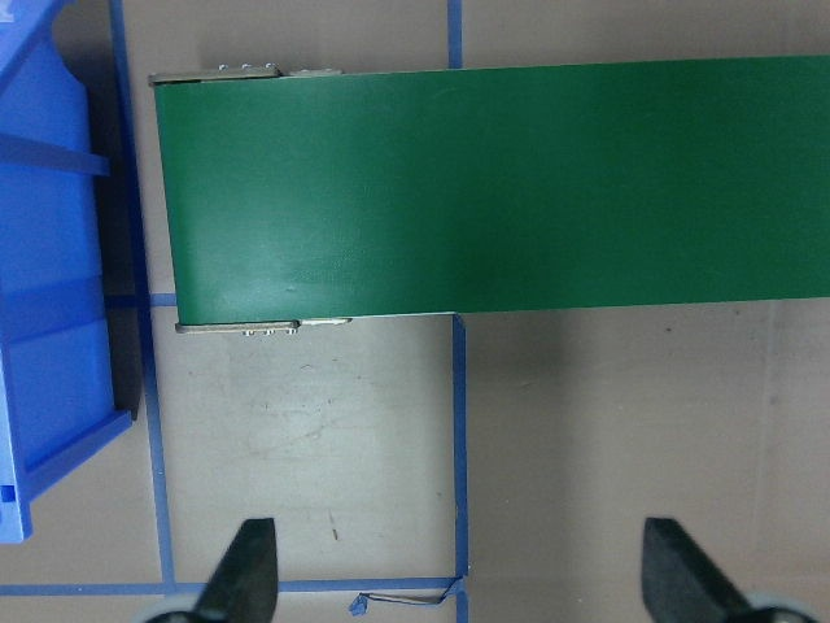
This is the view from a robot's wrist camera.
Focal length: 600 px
For alignment with the blue bin at (59, 415), the direction of travel is left.
The blue bin at (59, 415) lies at roughly 0.390 m from the camera.
